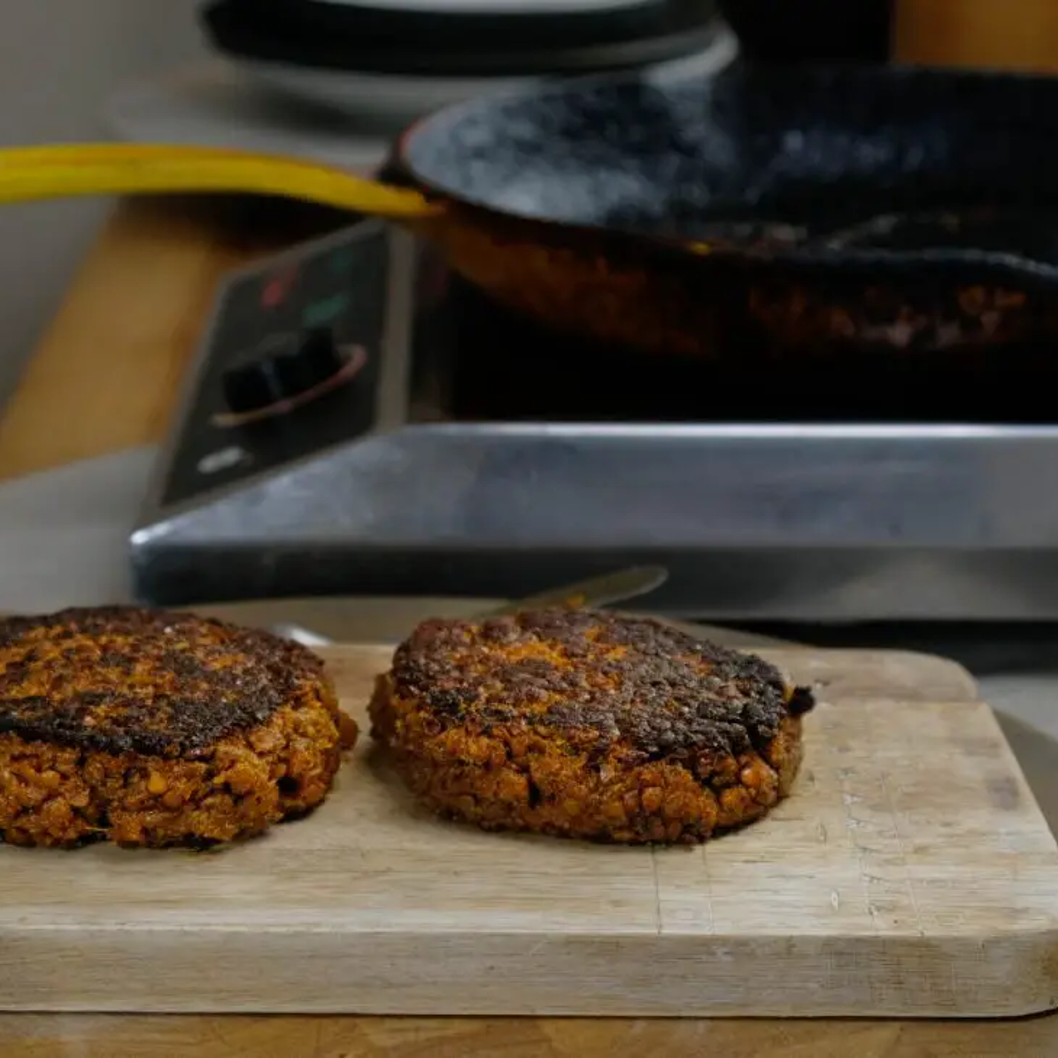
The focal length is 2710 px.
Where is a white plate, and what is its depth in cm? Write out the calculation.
Position in the image: (313, 105)
Edges: (109, 118), (736, 51)
Span in pixels = sqrt((736 - 109)^2 + (118 - 51)^2) = 631 px
Actual span ≈ 27.4 cm
Depth = focal length * actual span / span in pixels = 2710 * 27.4 / 631 = 117.7 cm
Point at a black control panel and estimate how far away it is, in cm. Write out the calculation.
Position in the image: (287, 367)
Edges: (174, 503), (384, 231)
Span in pixels = sqrt((384 - 174)^2 + (503 - 231)^2) = 344 px
Actual span ≈ 9.8 cm
Depth = focal length * actual span / span in pixels = 2710 * 9.8 / 344 = 77.2 cm
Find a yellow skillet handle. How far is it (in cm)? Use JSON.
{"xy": [170, 176], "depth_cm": 73.7}
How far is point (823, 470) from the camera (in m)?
0.719
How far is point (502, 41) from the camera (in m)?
1.114
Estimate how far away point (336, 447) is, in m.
0.726
